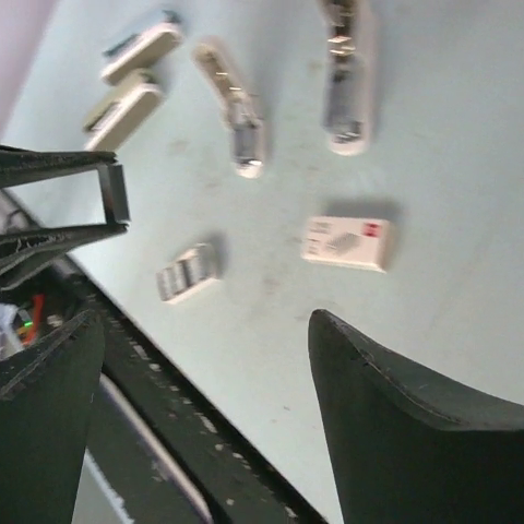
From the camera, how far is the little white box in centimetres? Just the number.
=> 30.4
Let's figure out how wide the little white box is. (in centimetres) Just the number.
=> 3.1
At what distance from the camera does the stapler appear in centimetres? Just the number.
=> 31.4
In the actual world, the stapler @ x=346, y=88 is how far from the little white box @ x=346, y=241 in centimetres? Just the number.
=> 10.4
